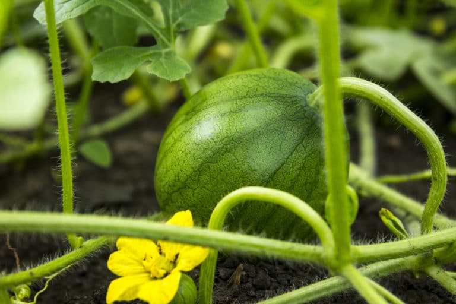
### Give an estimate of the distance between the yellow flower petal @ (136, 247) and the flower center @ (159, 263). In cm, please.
1.3

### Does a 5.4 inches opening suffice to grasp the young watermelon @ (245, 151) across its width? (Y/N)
Y

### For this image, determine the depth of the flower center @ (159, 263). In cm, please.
35.0

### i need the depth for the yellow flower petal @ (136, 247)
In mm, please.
356

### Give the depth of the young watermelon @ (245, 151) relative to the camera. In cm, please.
38.5

